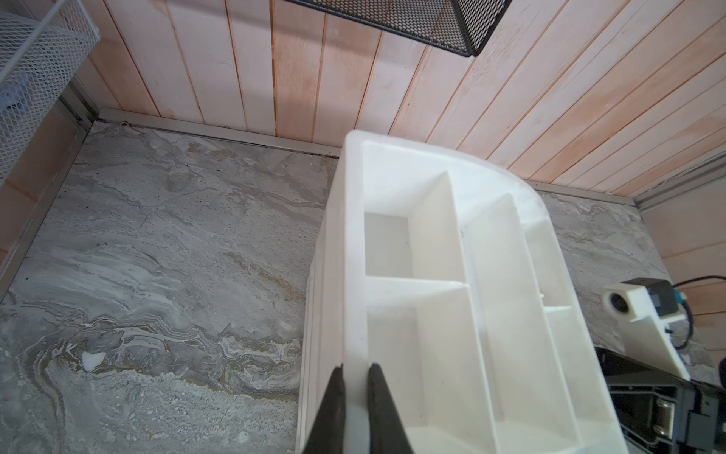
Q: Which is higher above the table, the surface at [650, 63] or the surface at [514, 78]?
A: The surface at [650, 63].
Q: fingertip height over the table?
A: 251 mm.
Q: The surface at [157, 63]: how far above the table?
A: 73 mm.
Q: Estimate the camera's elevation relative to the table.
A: 356 mm.
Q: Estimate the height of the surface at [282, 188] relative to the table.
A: 0 mm.
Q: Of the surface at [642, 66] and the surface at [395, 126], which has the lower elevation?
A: The surface at [395, 126].
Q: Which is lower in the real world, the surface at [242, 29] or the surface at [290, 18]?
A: The surface at [242, 29].
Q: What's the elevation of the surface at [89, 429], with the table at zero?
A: 0 mm.
